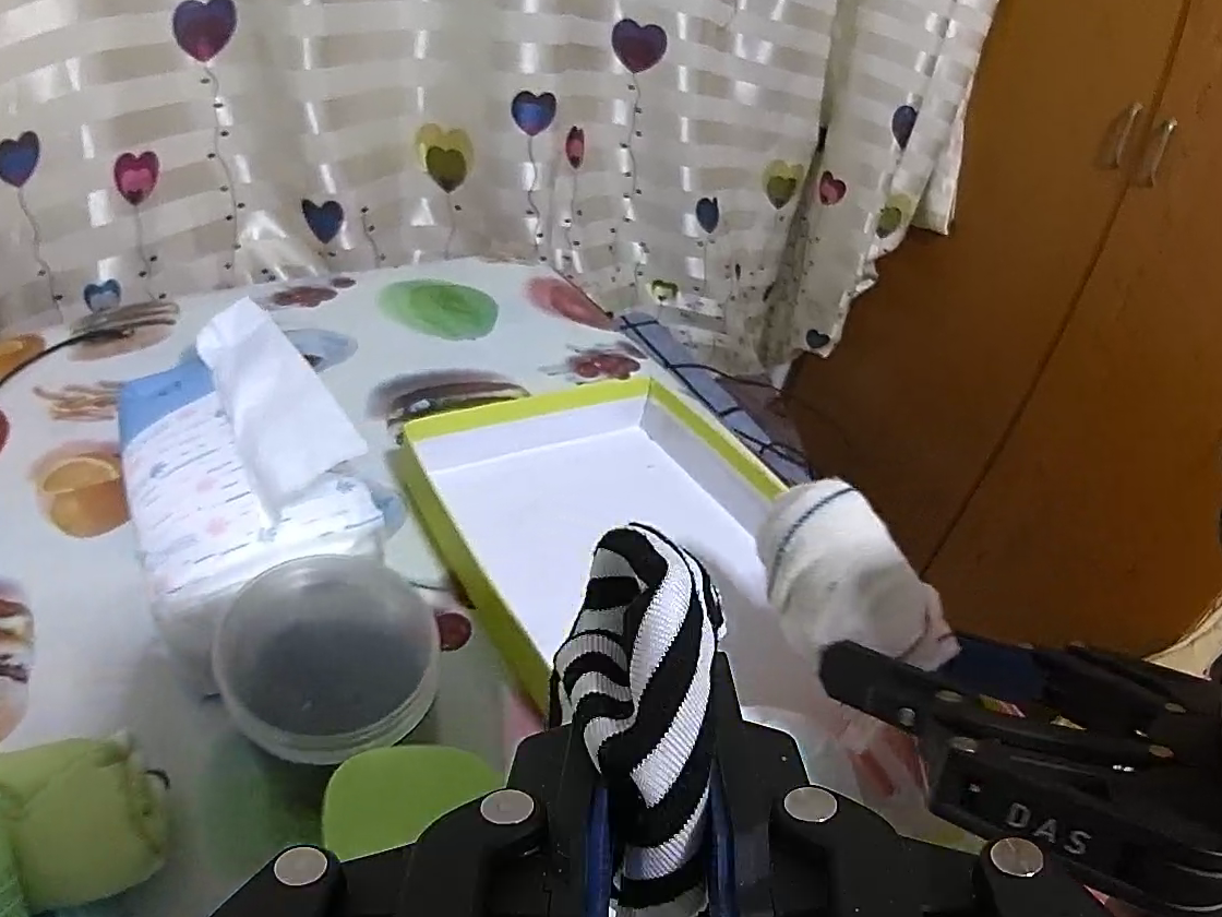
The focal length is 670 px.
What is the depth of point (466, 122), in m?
0.572
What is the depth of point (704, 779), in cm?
8.4
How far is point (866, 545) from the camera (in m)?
0.210
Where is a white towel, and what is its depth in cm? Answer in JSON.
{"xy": [841, 579], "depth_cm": 20.6}
